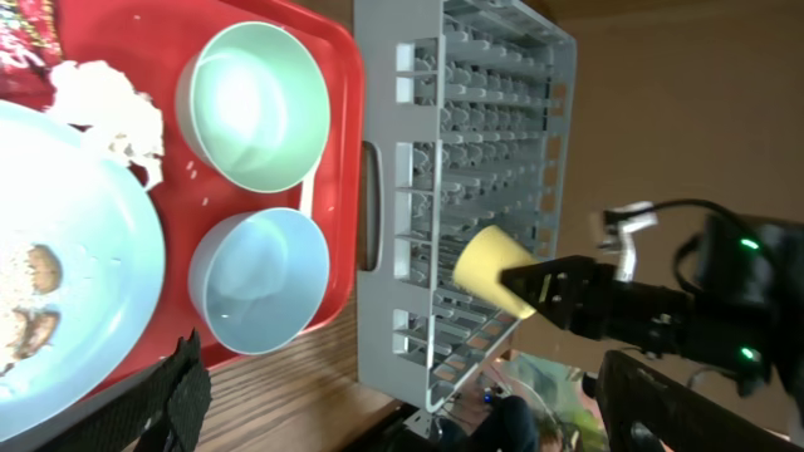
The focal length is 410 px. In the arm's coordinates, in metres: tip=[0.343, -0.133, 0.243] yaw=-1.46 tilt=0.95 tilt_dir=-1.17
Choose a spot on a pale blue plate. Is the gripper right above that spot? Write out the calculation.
Pale blue plate: at (77, 205)
Spot straight below the gripper: (64, 225)
Gap right in the picture: about 0.007 m
Gap up in the picture: about 0.011 m
Picture right, in the arm's axes = (cos(yaw), sin(yaw)) = (cos(-1.46), sin(-1.46)) = (0.111, -0.994)
Picture up, in the arm's axes = (-sin(yaw), cos(yaw)) = (0.994, 0.111)
Move = gap right * picture right + gap up * picture up = 0.007 * (0.111, -0.994) + 0.011 * (0.994, 0.111) = (0.012, -0.006) m
Goal = tip + move = (0.343, -0.133) + (0.012, -0.006) = (0.355, -0.139) m
Distance to move = sqrt(0.012^2 + (-0.006)^2) = 0.013 m
Lined up (within 0.02 m)? 0.013 < 0.02, so yes
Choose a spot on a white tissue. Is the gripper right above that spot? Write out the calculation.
White tissue: at (98, 102)
Spot straight below the gripper: (64, 225)
Gap right in the picture: about 0.019 m
Gap up in the picture: about 0.070 m
Picture right, in the arm's axes = (cos(yaw), sin(yaw)) = (cos(-1.46), sin(-1.46)) = (0.111, -0.994)
Picture up, in the arm's axes = (-sin(yaw), cos(yaw)) = (0.994, 0.111)
Move = gap right * picture right + gap up * picture up = 0.019 * (0.111, -0.994) + 0.070 * (0.994, 0.111) = (0.072, -0.011) m
Goal = tip + move = (0.343, -0.133) + (0.072, -0.011) = (0.415, -0.144) m
Distance to move = sqrt(0.072^2 + (-0.011)^2) = 0.073 m
Lined up (within 0.02 m)? 0.073 >= 0.02, so no
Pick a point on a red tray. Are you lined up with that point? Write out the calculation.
Red tray: at (146, 35)
Spot straight below the gripper: (64, 225)
Gap right in the picture: about 0.060 m
Gap up in the picture: about 0.116 m
Picture right, in the arm's axes = (cos(yaw), sin(yaw)) = (cos(-1.46), sin(-1.46)) = (0.111, -0.994)
Picture up, in the arm's axes = (-sin(yaw), cos(yaw)) = (0.994, 0.111)
Move = gap right * picture right + gap up * picture up = 0.060 * (0.111, -0.994) + 0.116 * (0.994, 0.111) = (0.122, -0.047) m
Goal = tip + move = (0.343, -0.133) + (0.122, -0.047) = (0.465, -0.180) m
Distance to move = sqrt(0.122^2 + (-0.047)^2) = 0.131 m
Lined up (within 0.02 m)? 0.131 >= 0.02, so no
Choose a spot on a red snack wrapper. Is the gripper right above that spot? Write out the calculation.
Red snack wrapper: at (29, 37)
Spot straight below the gripper: (64, 225)
Gap right in the picture: about -0.001 m
Gap up in the picture: about 0.103 m
Picture right, in the arm's axes = (cos(yaw), sin(yaw)) = (cos(-1.46), sin(-1.46)) = (0.111, -0.994)
Picture up, in the arm's axes = (-sin(yaw), cos(yaw)) = (0.994, 0.111)
Move = gap right * picture right + gap up * picture up = -0.001 * (0.111, -0.994) + 0.103 * (0.994, 0.111) = (0.102, 0.012) m
Goal = tip + move = (0.343, -0.133) + (0.102, 0.012) = (0.445, -0.121) m
Distance to move = sqrt(0.102^2 + 0.012^2) = 0.103 m
Lined up (within 0.02 m)? 0.103 >= 0.02, so no
